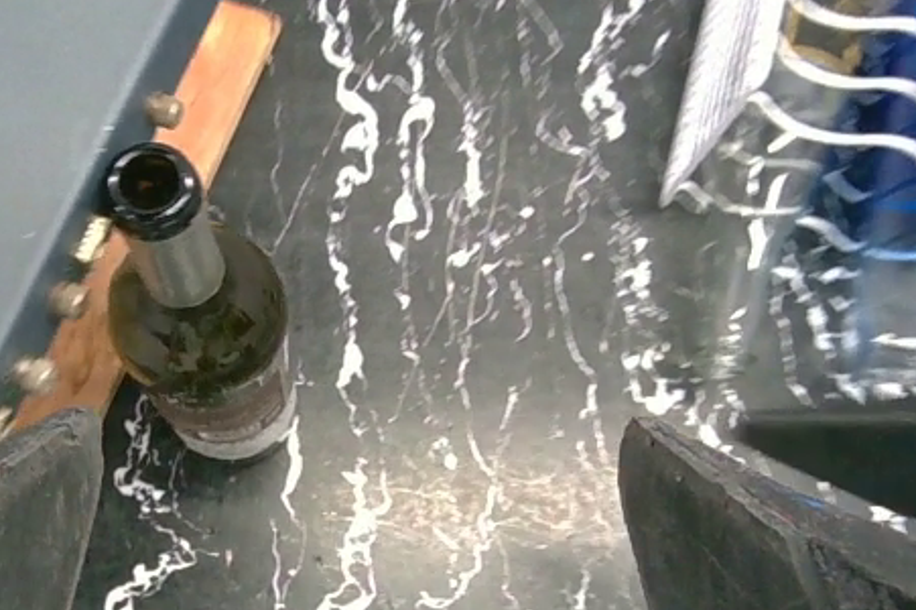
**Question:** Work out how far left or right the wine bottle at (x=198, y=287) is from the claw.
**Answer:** I'd say 6 cm left.

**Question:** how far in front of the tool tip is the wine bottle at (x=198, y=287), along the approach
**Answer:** About 12 cm, forward only.

